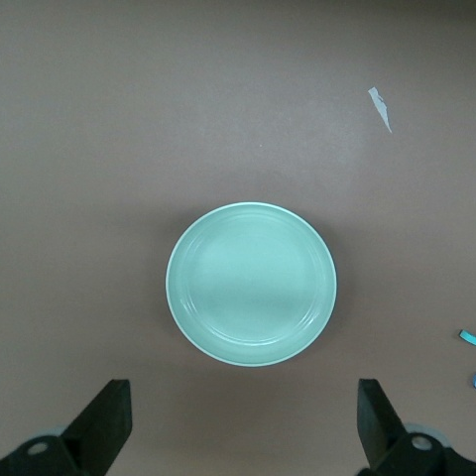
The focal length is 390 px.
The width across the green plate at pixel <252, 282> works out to 19.8 cm.
